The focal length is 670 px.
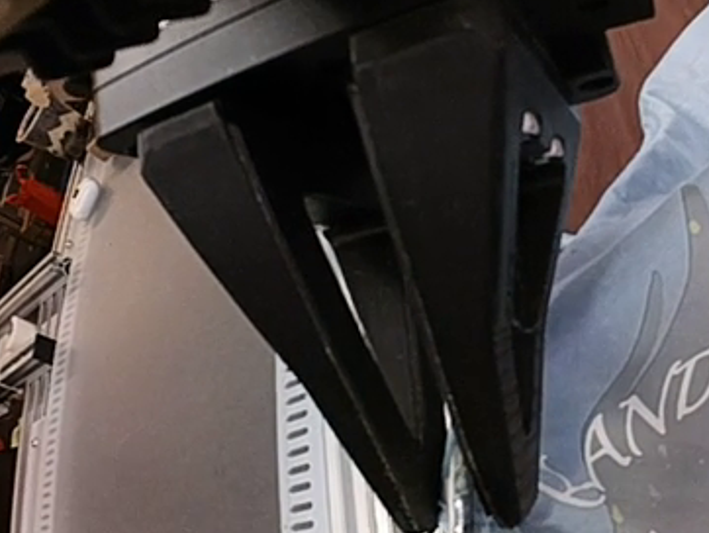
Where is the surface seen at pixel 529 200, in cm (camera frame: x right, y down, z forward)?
(3.3, -1.2, 12.1)

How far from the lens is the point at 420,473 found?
0.366ft

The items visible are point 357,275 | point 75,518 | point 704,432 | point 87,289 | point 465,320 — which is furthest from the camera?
point 87,289

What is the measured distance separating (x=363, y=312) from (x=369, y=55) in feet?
0.208

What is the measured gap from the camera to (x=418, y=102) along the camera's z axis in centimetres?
8.4

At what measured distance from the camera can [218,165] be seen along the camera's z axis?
0.098m

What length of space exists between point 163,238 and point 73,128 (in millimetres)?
371

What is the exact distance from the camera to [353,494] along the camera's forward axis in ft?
1.126

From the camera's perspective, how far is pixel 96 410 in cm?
57.5

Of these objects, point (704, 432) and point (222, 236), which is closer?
point (222, 236)

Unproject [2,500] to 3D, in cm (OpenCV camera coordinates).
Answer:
(-44.2, 29.0, 71.9)

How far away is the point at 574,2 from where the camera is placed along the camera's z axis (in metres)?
0.100

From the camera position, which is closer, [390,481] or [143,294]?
[390,481]

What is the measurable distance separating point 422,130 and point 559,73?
4.5cm

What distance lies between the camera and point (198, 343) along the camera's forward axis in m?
0.494

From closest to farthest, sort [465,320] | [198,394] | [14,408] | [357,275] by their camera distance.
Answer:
[465,320], [357,275], [198,394], [14,408]

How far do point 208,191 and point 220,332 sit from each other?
0.393 meters

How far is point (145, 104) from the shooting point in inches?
4.03

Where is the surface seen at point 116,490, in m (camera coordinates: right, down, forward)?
(-0.199, 0.183, 0.506)

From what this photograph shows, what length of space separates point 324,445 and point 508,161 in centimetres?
30.9

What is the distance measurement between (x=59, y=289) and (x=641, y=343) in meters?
0.690

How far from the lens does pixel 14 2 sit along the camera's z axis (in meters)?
0.044

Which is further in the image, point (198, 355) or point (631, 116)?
point (198, 355)
